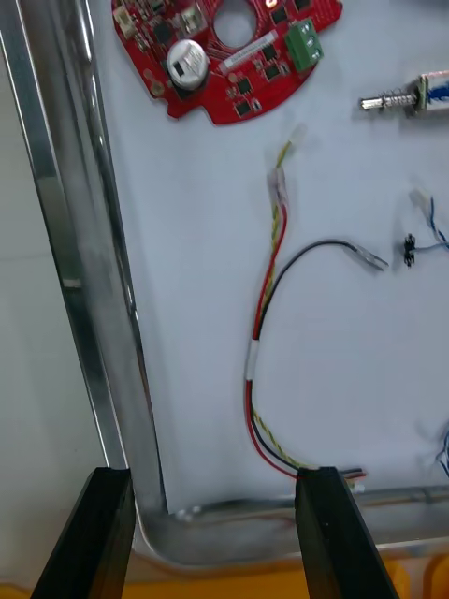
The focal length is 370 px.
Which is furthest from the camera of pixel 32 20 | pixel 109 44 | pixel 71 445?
pixel 71 445

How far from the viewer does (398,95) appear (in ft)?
0.541

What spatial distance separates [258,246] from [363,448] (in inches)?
5.28

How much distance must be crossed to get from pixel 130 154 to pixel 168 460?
0.550 ft

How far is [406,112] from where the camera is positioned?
6.60 inches

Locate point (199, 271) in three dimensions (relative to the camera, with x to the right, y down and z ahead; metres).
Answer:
(-0.009, -0.014, 0.187)

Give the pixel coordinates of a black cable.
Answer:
(325,243)

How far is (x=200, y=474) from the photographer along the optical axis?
218mm

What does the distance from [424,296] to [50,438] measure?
0.224m

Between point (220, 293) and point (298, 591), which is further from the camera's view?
point (298, 591)

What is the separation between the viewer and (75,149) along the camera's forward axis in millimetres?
157

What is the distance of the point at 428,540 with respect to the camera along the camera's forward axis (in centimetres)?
19.8

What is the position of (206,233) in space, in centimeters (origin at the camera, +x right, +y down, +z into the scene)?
(-0.5, -3.2, 18.2)

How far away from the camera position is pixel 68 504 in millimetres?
230

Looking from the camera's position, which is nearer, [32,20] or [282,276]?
[32,20]

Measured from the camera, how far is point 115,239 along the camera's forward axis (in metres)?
0.180

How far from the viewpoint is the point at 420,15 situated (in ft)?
0.516

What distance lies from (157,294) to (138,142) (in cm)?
7.3
